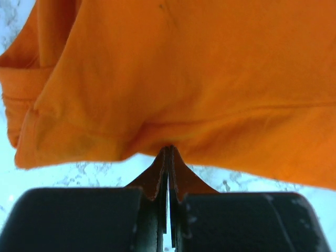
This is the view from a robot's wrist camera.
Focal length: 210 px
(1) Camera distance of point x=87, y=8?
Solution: about 10.5 cm
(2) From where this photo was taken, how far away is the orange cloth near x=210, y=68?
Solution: about 12.6 cm
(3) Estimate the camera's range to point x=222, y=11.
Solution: about 11.3 cm
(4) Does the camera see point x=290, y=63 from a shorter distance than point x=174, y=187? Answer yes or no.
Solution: no
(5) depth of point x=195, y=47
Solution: about 12.1 cm
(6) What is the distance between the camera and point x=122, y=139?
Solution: about 14.1 cm
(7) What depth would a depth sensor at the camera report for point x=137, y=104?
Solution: about 13.2 cm
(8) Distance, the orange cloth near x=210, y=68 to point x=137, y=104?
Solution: about 5.1 cm
